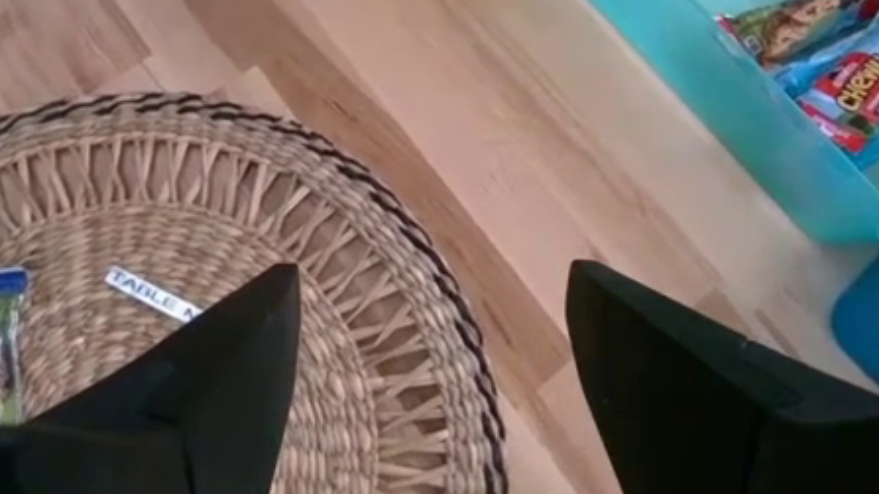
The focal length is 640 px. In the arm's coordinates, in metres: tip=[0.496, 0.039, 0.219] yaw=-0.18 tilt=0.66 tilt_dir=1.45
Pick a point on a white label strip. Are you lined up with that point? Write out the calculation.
White label strip: pixel (124, 282)
Going straight down, the gripper lands at: (416, 347)
Offset right in the picture: about -0.149 m
Offset up in the picture: about 0.030 m
Picture right, in the arm's axes = (cos(yaw), sin(yaw)) = (cos(-0.18), sin(-0.18)) = (0.984, -0.179)
Picture up, in the arm's axes = (-sin(yaw), cos(yaw)) = (0.179, 0.984)
Move = offset right * picture right + offset up * picture up = -0.149 * (0.984, -0.179) + 0.030 * (0.179, 0.984) = (-0.141, 0.056) m
New position = tip + move = (0.496, 0.039) + (-0.141, 0.056) = (0.355, 0.095) m
Length of the move = sqrt((-0.141)^2 + 0.056^2) = 0.152 m
Lined up (within 0.02 m)? 0.152 >= 0.02, so no
